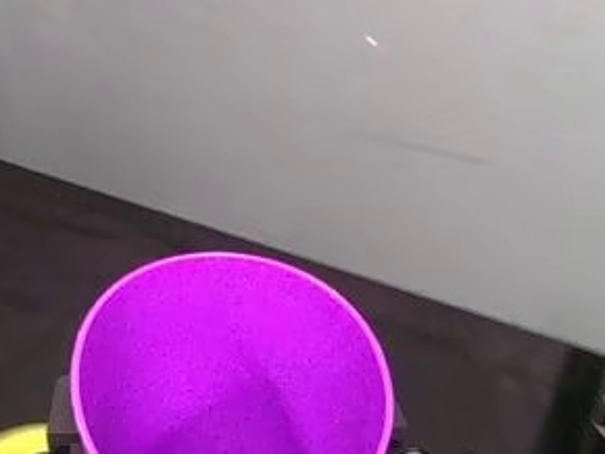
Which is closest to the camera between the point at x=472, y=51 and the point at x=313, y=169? The point at x=472, y=51.
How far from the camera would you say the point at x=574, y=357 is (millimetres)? 453mm.
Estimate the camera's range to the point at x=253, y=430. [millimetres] 196mm.
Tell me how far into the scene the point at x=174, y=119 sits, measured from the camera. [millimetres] 845mm.
